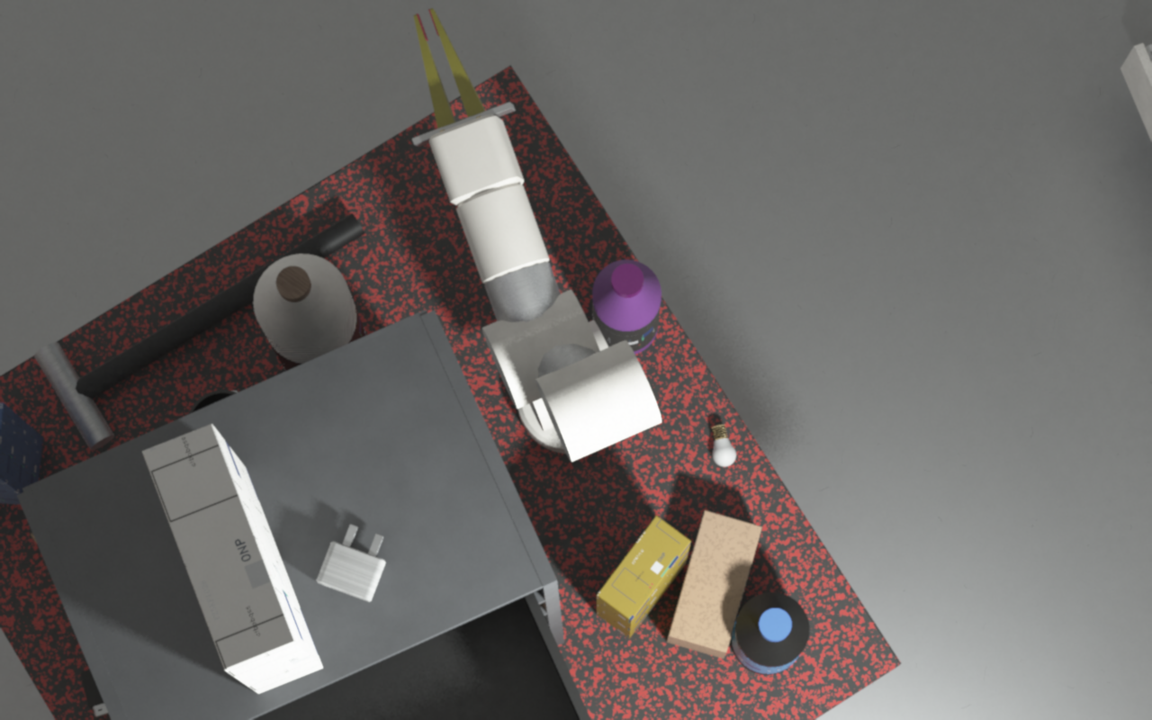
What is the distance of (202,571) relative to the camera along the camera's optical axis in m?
2.124

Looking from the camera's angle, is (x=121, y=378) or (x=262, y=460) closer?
(x=262, y=460)

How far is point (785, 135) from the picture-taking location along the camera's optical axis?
3.740 m

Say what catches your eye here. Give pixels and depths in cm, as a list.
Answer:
- charger (352, 567): 232.6 cm

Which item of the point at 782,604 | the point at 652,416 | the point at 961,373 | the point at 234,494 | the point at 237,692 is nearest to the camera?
the point at 234,494

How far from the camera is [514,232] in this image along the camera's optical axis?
2545 millimetres

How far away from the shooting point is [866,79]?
147.78 inches

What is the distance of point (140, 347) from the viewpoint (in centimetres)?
288.5

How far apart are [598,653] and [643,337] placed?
0.311 metres

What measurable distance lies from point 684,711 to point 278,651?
2.600 feet

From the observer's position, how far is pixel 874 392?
12.061 feet

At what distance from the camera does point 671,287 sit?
3704 mm

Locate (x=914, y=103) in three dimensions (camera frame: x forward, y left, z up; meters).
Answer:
(3.747, -0.433, 0.327)

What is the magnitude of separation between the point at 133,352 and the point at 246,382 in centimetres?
11.4

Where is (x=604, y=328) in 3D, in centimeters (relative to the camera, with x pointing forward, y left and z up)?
(281.1, -2.7, 3.1)

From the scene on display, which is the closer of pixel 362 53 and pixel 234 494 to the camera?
pixel 234 494

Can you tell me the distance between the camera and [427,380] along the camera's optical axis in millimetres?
2370

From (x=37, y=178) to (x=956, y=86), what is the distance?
3.867 ft
